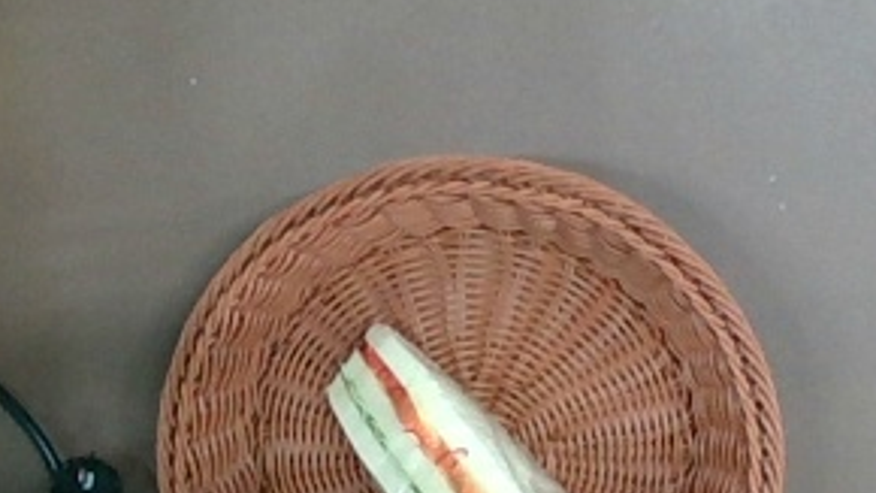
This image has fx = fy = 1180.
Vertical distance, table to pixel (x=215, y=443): 4 cm.
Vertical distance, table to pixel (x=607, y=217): 6 cm.
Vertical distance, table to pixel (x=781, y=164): 0 cm.
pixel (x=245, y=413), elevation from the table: 2 cm.
